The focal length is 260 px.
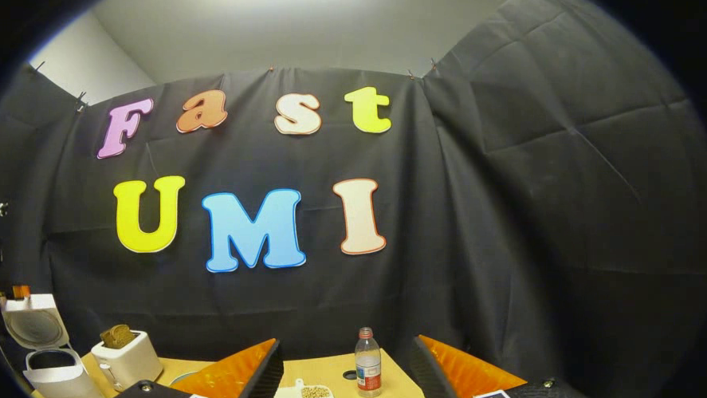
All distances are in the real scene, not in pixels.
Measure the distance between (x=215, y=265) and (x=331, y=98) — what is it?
36.85 inches

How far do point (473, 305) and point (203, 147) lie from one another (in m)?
1.19

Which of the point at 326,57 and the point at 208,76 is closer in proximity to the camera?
the point at 208,76

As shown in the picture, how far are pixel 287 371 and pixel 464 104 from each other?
128.7cm

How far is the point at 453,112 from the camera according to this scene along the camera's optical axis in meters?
1.02

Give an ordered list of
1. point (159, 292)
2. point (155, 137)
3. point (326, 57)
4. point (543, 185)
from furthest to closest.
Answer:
point (326, 57)
point (155, 137)
point (159, 292)
point (543, 185)

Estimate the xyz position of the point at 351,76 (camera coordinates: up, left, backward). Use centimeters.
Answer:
(71.8, 0.3, -118.0)

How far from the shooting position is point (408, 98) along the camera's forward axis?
46.91 inches

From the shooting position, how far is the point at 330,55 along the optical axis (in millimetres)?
1535

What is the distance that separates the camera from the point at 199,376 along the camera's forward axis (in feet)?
0.24

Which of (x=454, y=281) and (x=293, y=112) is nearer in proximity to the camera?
(x=454, y=281)

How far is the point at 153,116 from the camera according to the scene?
832mm

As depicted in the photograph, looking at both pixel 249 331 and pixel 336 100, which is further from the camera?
pixel 336 100

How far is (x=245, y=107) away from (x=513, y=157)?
1.04 meters

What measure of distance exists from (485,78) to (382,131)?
53.5cm

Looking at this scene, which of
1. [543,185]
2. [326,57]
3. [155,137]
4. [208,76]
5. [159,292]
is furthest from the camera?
[326,57]

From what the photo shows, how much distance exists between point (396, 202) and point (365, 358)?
0.69 meters

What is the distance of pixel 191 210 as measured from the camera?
82.1cm

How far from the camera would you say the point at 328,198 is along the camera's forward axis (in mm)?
972

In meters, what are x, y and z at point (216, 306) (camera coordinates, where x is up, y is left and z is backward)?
(-0.428, 0.501, -0.759)

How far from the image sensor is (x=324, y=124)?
1.05 meters

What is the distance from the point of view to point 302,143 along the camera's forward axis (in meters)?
1.00

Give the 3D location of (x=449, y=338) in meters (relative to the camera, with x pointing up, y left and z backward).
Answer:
(-0.568, -0.367, -0.768)
